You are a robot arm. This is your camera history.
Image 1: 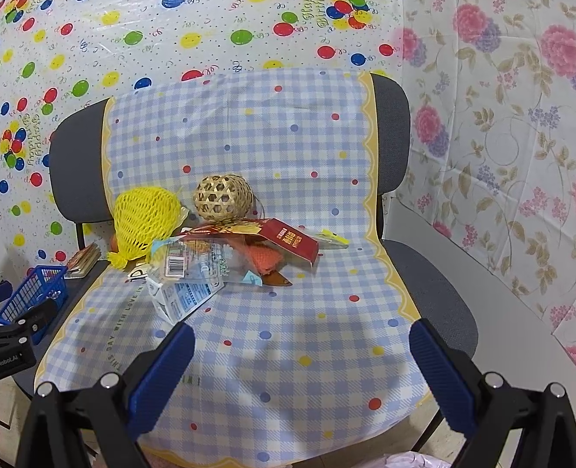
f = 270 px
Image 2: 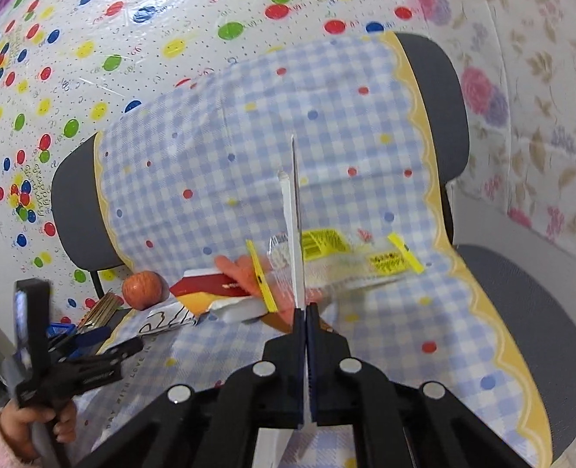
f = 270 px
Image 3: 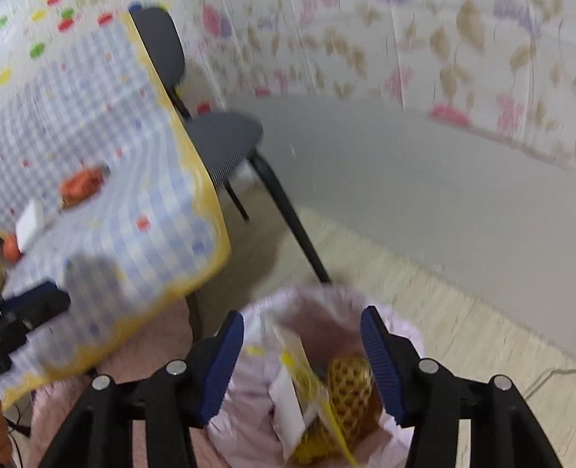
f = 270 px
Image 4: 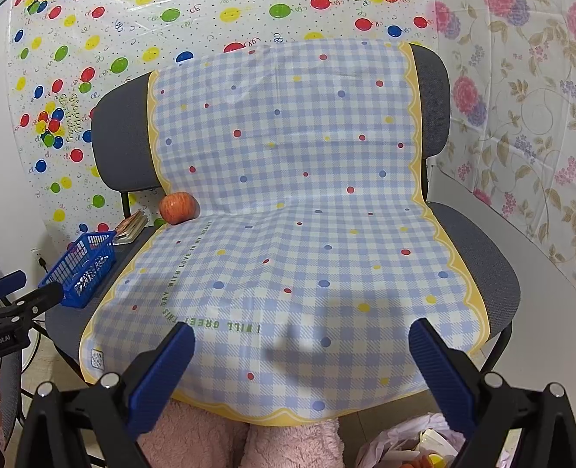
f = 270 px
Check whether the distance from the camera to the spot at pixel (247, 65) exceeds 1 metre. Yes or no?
No
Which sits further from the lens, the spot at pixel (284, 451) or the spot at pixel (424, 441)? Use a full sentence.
Measured from the camera, the farther of the spot at pixel (424, 441) and the spot at pixel (284, 451) is the spot at pixel (424, 441).
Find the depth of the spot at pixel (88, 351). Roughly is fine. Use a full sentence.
The distance from the camera to the spot at pixel (88, 351) is 0.29 metres.
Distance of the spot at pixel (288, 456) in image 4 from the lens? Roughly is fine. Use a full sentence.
The spot at pixel (288, 456) in image 4 lies at roughly 0.25 metres from the camera.
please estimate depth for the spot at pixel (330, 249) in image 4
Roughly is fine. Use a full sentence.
The spot at pixel (330, 249) in image 4 has a depth from the camera of 0.41 metres.
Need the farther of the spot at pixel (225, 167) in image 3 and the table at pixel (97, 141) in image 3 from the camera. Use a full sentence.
Of the spot at pixel (225, 167) in image 3 and the table at pixel (97, 141) in image 3, the one sitting further away is the table at pixel (97, 141) in image 3.
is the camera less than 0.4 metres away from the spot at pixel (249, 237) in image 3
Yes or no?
No
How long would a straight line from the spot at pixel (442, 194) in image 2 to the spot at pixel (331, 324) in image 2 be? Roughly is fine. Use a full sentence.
The distance of the spot at pixel (442, 194) in image 2 from the spot at pixel (331, 324) in image 2 is about 0.26 metres.
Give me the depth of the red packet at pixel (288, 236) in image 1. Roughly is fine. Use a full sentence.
The camera is separated from the red packet at pixel (288, 236) in image 1 by 0.39 metres.
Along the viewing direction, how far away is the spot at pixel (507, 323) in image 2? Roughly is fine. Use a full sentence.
Looking through the camera, the spot at pixel (507, 323) in image 2 is about 0.19 metres away.
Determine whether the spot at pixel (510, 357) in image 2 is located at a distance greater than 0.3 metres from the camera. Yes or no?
No
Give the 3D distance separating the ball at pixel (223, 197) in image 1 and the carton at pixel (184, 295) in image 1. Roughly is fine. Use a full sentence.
The ball at pixel (223, 197) in image 1 and the carton at pixel (184, 295) in image 1 sit about 0.15 metres from each other.
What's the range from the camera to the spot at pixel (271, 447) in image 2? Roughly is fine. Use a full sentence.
The camera is separated from the spot at pixel (271, 447) in image 2 by 0.16 metres.
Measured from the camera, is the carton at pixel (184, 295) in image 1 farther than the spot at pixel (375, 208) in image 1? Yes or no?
No
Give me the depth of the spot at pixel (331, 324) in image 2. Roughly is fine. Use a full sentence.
From the look of it, the spot at pixel (331, 324) in image 2 is 0.29 metres from the camera.
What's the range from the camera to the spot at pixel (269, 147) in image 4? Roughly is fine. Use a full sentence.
The spot at pixel (269, 147) in image 4 is at a depth of 0.52 metres.
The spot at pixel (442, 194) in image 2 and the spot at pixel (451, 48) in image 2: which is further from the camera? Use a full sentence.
Out of the spot at pixel (442, 194) in image 2 and the spot at pixel (451, 48) in image 2, the one further from the camera is the spot at pixel (451, 48) in image 2.
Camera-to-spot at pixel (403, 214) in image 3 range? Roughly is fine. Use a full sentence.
The distance between the lens and the spot at pixel (403, 214) in image 3 is 0.57 metres.
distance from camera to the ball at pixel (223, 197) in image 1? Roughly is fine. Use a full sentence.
The depth of the ball at pixel (223, 197) in image 1 is 0.38 metres.
